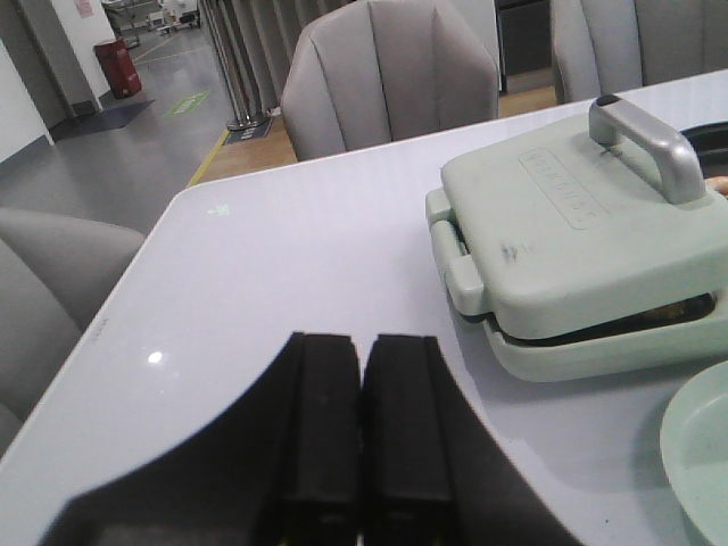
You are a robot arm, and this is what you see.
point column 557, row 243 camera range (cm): 38.1
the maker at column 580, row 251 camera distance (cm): 36.6
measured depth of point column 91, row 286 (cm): 74.4
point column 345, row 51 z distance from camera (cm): 129.6
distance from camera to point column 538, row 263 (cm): 37.1
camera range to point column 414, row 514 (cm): 6.9
